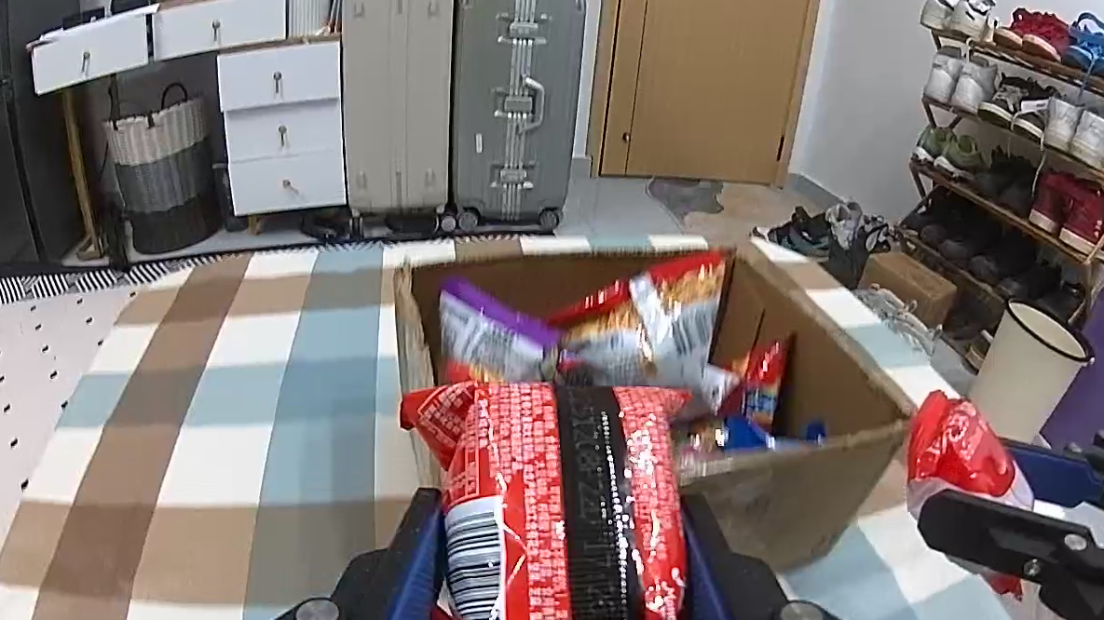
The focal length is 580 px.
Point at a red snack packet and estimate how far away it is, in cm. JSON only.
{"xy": [566, 562], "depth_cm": 10.2}
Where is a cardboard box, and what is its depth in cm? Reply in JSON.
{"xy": [919, 285], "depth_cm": 177.2}
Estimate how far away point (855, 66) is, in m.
2.42
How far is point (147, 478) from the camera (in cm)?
35.1
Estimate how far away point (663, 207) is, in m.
2.59
